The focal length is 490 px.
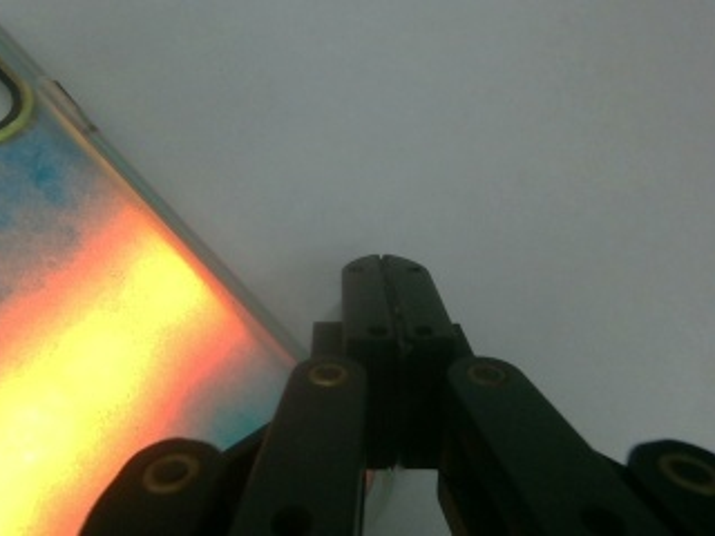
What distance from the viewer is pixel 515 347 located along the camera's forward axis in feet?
0.402

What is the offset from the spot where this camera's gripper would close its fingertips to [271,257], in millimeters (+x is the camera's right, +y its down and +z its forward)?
(-24, -10, -1)

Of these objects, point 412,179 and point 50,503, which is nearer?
point 50,503

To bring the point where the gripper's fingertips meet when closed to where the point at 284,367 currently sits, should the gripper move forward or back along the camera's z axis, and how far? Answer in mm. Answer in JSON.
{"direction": "back", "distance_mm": 24}

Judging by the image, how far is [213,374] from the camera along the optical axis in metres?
0.085

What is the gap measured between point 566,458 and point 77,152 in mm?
112

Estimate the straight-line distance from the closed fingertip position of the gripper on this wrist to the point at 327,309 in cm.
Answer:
1.2

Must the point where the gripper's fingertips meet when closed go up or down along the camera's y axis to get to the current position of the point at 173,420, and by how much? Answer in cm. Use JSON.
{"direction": "down", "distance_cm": 1.9}

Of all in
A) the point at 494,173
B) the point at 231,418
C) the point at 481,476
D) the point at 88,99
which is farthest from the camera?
the point at 494,173

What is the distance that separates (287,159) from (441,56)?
0.059m

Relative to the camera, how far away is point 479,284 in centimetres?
12.5

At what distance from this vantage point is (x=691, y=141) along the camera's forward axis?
0.159m

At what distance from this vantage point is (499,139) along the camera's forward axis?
0.459ft

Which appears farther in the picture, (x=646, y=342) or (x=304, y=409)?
(x=646, y=342)

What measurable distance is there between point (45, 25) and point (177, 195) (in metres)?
0.055

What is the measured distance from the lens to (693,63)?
17.1cm

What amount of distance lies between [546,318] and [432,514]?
5.9 centimetres

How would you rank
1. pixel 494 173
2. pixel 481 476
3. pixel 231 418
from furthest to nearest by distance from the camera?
pixel 494 173
pixel 231 418
pixel 481 476

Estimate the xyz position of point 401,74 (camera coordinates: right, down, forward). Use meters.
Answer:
(0.012, -0.055, 0.138)

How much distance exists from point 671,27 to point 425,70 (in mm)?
100

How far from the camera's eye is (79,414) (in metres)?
0.078

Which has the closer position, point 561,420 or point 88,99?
point 561,420

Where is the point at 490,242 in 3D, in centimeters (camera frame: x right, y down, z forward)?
(3.5, -0.7, 12.9)

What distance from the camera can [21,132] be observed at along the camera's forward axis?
105 millimetres

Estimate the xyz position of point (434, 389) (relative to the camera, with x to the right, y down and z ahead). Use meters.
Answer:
(0.012, 0.019, 0.077)

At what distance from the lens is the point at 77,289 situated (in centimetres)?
9.4

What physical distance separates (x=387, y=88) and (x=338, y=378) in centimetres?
9.4
